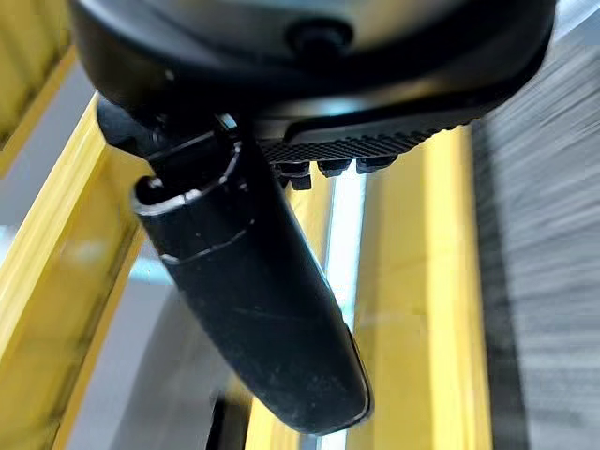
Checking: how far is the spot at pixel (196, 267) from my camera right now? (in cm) 6.6 cm
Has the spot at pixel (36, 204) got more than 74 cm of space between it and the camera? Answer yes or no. no
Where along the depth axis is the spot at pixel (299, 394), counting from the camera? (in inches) 3.5 in
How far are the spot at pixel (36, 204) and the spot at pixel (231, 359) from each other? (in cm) 48.6 cm
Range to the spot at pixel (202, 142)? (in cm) 5.8 cm
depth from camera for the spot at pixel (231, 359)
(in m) 0.081 m
